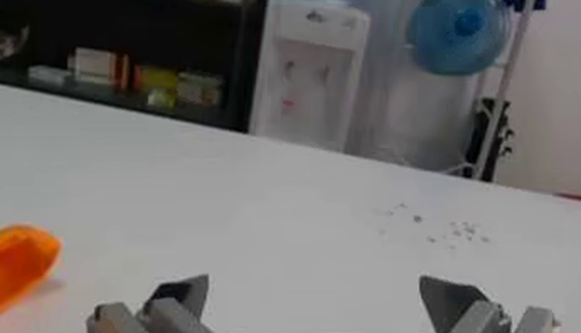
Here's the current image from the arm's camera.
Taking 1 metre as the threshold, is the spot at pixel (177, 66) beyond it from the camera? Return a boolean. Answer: True
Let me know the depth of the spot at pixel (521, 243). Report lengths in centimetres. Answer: 56.6 centimetres.
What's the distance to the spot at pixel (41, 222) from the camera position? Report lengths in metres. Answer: 0.450 metres.
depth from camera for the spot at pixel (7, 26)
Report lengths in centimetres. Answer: 200.3 centimetres.
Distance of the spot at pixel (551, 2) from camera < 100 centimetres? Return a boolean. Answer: False
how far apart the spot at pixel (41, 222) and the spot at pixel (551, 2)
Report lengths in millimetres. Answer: 1854 millimetres.
